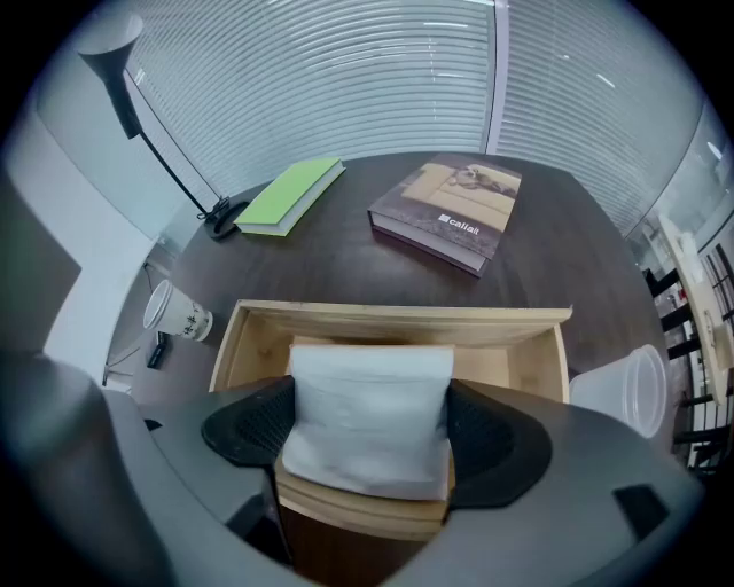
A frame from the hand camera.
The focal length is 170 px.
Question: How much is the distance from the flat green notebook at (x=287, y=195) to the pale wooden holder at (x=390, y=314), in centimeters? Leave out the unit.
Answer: 34.1

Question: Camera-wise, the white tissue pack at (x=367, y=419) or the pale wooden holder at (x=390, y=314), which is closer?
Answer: white tissue pack

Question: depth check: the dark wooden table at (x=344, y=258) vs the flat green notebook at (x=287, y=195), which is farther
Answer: flat green notebook

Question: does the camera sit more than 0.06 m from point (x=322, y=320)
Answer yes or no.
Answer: Yes.

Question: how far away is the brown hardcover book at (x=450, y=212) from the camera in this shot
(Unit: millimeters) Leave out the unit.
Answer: 190

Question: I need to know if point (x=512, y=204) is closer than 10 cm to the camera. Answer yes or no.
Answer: No.

